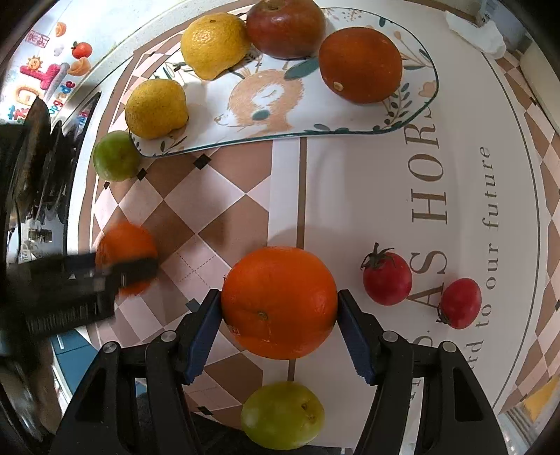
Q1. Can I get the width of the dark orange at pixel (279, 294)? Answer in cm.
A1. 5.4 centimeters

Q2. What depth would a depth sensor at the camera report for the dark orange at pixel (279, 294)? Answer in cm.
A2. 8.7 centimeters

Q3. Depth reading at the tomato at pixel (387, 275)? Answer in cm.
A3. 10.3 centimeters

